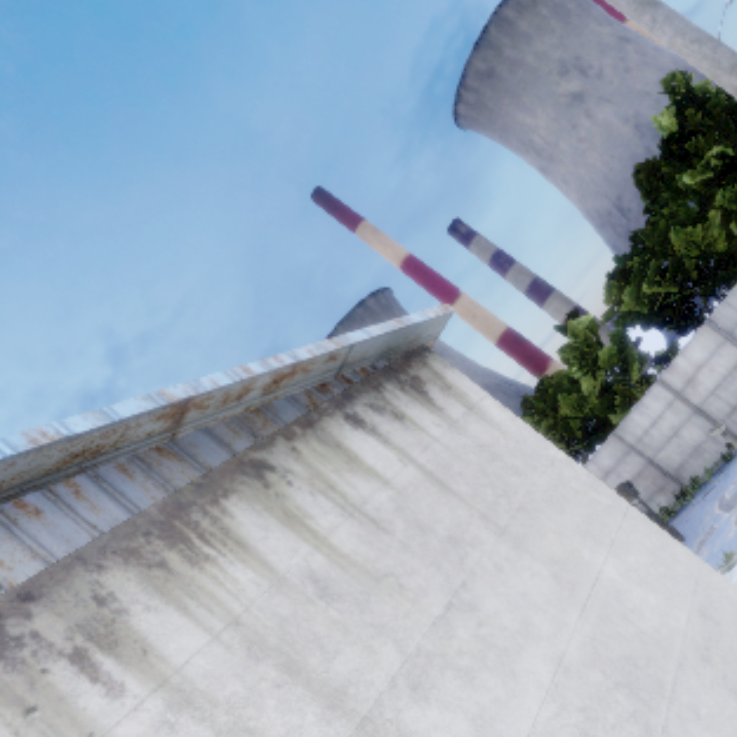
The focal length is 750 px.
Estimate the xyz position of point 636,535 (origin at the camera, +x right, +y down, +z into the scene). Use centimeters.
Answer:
(390, 244, 1030)

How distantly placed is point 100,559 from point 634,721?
18.2 ft

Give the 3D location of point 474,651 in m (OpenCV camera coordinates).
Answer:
(1.08, 2.88, 7.31)

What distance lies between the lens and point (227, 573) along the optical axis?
22.5 ft

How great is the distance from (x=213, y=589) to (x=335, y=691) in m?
1.38

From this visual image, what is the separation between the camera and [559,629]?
26.5 feet

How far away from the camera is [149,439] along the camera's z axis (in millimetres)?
7578

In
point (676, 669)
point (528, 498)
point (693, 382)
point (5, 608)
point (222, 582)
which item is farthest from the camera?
point (693, 382)

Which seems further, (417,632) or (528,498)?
(528,498)

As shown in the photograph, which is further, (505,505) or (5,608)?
(505,505)

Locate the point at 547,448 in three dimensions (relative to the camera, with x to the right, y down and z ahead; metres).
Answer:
(2.74, 1.25, 11.10)

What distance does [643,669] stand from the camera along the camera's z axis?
8134 mm

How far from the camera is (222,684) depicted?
5989 mm

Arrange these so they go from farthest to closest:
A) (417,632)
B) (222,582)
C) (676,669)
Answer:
(676,669) → (417,632) → (222,582)

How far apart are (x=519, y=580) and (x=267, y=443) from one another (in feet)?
10.7

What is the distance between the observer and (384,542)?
26.3 ft

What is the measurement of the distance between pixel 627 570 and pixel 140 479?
20.3 feet

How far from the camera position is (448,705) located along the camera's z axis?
6.67 m

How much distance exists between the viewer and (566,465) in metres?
11.0

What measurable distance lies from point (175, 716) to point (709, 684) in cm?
636

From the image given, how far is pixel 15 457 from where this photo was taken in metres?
6.25

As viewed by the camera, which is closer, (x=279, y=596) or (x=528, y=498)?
(x=279, y=596)

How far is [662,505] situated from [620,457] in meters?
2.49
